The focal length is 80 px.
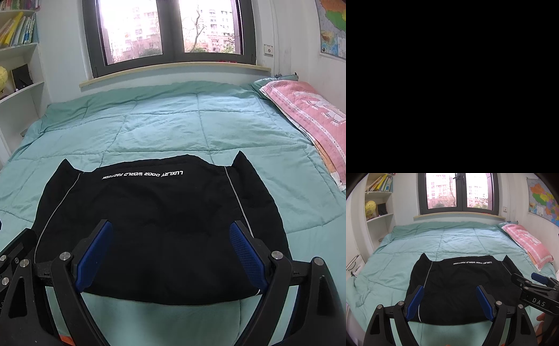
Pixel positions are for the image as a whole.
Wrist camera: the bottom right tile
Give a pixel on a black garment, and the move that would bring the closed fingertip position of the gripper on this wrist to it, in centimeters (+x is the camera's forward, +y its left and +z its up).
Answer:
(459,286), offset (20.4, -3.4, -6.0)

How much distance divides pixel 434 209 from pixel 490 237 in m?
0.848

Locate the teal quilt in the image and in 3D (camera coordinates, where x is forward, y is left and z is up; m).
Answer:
(452,242), at (0.711, -0.015, 0.186)

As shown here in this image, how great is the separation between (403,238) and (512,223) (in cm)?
141.6

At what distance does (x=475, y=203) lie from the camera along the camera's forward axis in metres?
0.959

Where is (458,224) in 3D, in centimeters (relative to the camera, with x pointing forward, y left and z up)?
(98.8, -10.3, 50.9)

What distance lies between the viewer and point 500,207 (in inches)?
35.67

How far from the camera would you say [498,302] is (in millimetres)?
68

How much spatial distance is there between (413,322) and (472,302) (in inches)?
9.04

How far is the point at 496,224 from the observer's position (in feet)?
3.312

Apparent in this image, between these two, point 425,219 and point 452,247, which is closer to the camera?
point 452,247

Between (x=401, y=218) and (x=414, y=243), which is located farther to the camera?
(x=401, y=218)

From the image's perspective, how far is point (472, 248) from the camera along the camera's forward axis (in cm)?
62.7

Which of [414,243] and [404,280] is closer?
[404,280]

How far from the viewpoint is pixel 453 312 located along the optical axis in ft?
0.810

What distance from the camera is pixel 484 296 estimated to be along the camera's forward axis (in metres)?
0.084

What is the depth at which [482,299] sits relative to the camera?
87 mm

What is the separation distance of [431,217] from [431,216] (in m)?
0.023

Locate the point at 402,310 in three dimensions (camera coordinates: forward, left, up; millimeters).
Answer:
(60, 47, -45)

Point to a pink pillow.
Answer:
[528,243]
